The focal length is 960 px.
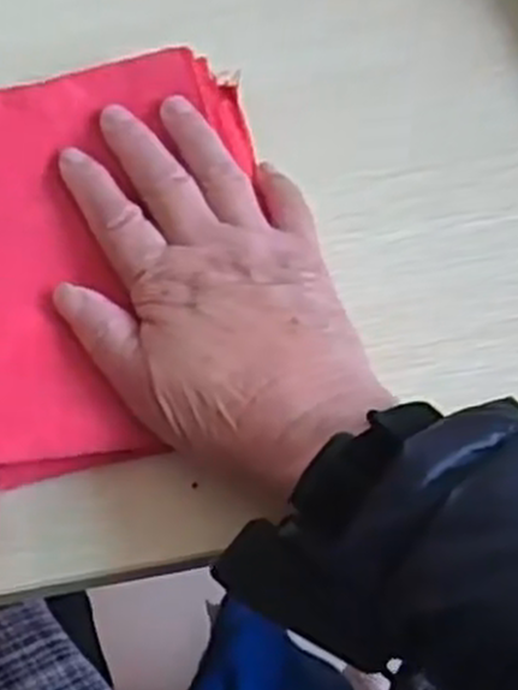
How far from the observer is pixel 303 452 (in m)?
0.320

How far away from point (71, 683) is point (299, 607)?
0.731 ft

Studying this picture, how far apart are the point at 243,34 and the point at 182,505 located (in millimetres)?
220

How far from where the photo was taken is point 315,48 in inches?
18.09

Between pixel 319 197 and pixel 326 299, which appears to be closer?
pixel 326 299

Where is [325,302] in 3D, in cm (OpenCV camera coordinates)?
(2.4, -1.4, 37.0)

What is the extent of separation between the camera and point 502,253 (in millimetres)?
416

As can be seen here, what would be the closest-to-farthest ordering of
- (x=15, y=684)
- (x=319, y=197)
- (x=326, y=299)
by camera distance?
(x=326, y=299) < (x=319, y=197) < (x=15, y=684)

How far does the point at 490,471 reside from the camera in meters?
0.284

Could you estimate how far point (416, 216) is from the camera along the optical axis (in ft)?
1.377

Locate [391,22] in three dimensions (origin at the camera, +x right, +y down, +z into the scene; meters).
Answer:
(0.056, -0.136, 0.459)

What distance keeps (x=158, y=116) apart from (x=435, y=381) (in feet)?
0.513

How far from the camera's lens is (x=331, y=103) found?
444mm

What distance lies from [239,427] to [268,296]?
53mm

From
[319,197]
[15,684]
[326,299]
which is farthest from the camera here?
[15,684]

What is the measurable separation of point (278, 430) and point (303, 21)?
220 mm

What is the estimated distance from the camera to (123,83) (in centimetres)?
42.2

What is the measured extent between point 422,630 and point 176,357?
12.8 centimetres

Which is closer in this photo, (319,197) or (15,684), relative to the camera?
(319,197)

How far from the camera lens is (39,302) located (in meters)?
0.378

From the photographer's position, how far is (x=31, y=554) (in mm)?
357

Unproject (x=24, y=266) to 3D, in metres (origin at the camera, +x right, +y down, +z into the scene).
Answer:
(-0.092, -0.029, 0.384)
